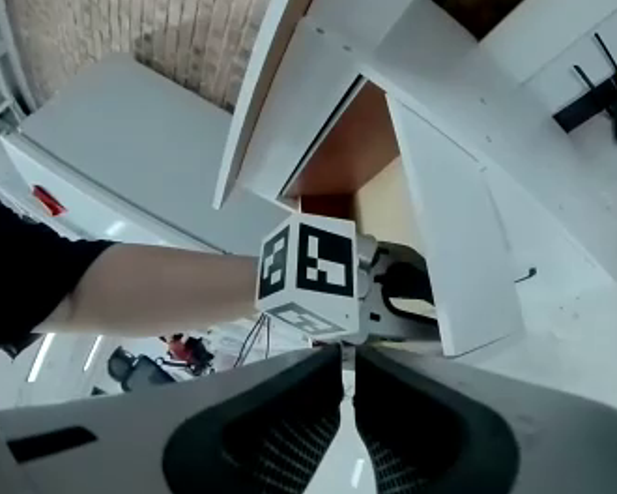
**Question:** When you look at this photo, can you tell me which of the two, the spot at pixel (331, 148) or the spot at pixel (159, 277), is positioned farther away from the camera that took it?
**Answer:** spot at pixel (331, 148)

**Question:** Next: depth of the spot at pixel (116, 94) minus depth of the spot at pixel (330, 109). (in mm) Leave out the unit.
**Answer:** 553

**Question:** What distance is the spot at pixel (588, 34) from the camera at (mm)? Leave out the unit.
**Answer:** 346

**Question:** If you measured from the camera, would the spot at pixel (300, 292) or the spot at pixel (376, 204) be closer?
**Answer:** spot at pixel (300, 292)

